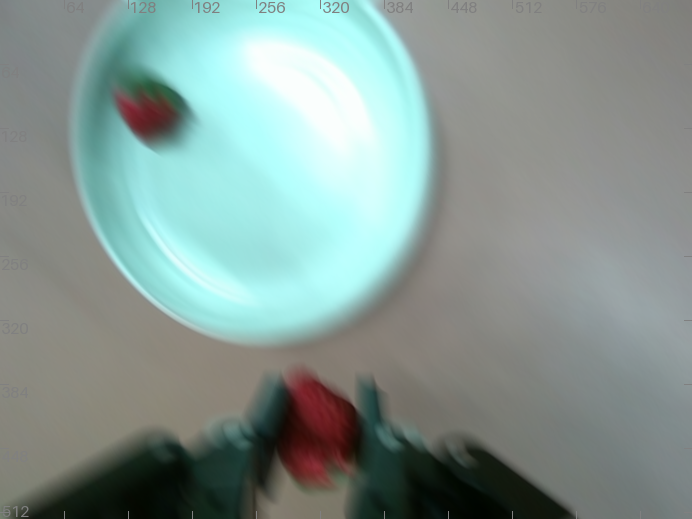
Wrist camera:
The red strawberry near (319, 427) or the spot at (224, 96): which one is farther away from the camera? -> The spot at (224, 96).
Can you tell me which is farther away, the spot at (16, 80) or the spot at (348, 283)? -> The spot at (16, 80).
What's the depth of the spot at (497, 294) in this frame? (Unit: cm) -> Around 23.5 cm.
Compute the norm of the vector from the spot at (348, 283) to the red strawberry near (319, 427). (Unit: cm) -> Around 10.2 cm.
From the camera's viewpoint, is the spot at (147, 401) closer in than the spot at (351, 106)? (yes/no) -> No.
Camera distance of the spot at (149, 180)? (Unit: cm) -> Around 25.4 cm.
